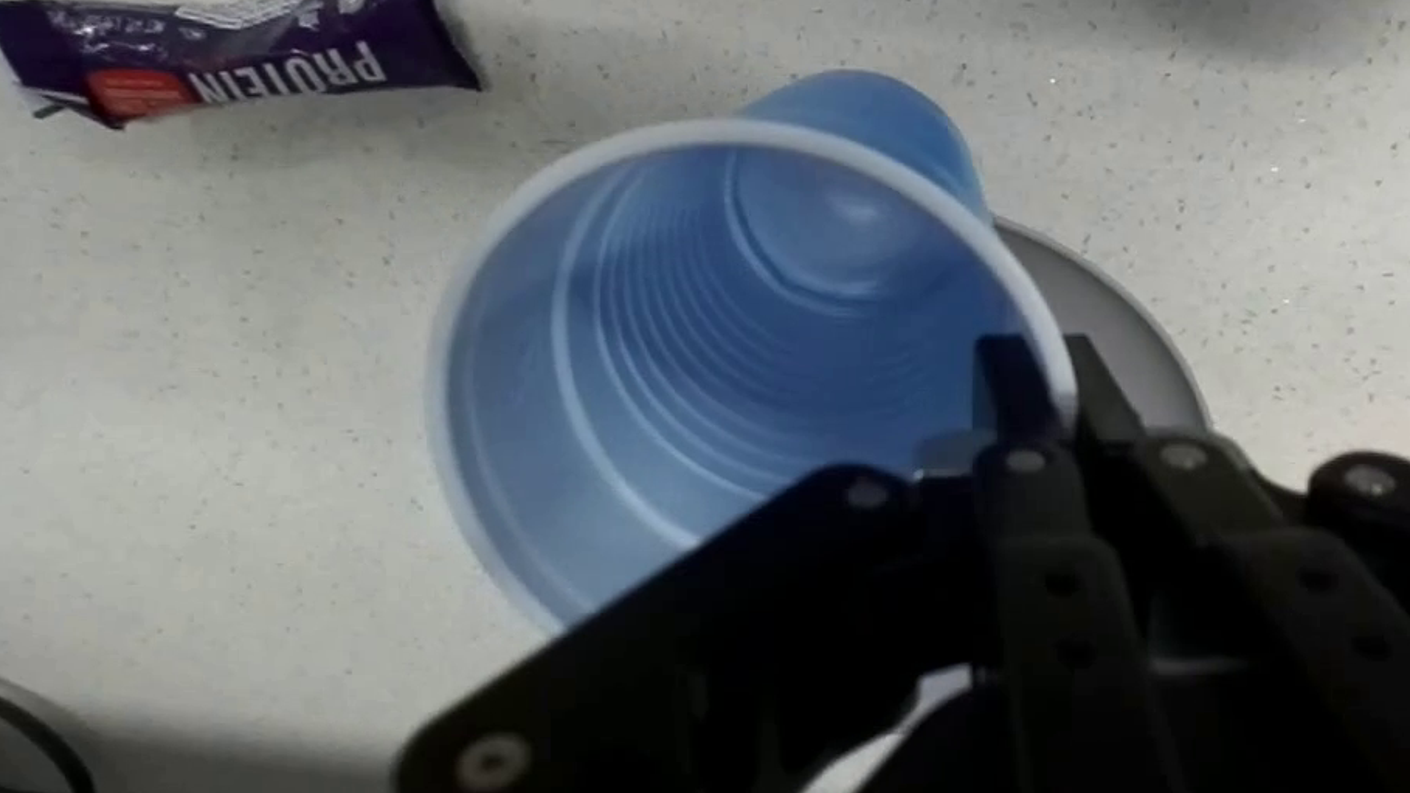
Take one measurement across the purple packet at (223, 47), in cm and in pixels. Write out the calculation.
True size: about 14.1 cm
Edges: (13, 68), (444, 26)
Apparent size = sqrt((444 - 13)^2 + (68 - 26)^2) = 433 px
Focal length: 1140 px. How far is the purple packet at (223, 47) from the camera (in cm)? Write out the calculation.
Distance from the camera = focal length * true size / apparent size = 1140 * 14.1 / 433 = 37.1 cm
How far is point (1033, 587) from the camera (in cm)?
9.9
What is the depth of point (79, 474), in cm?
49.2
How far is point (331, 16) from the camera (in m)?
0.349
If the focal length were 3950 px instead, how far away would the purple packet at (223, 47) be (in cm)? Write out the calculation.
Distance from the camera = focal length * true size / apparent size = 3950 * 14.1 / 433 = 128.6 cm
